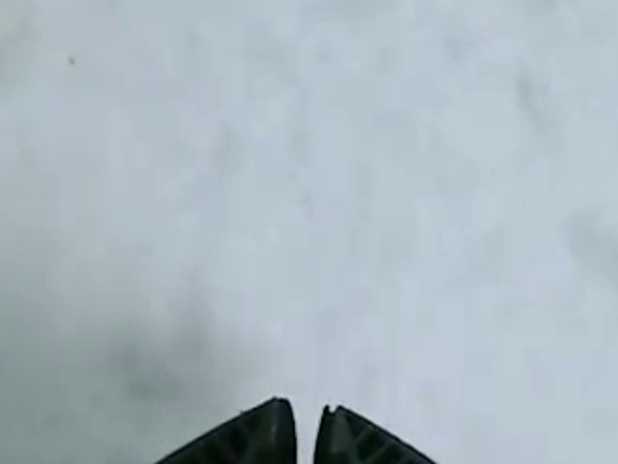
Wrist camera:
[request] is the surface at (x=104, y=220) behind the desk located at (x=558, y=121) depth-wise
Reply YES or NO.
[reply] NO
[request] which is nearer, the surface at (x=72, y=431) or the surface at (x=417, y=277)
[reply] the surface at (x=72, y=431)
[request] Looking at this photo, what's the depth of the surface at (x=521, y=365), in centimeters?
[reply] 14.4 cm
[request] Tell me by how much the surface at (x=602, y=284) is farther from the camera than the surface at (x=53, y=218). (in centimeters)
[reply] 3.2 cm
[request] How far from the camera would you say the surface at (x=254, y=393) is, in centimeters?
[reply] 12.8 cm
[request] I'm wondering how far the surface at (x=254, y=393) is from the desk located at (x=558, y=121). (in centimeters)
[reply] 7.2 cm
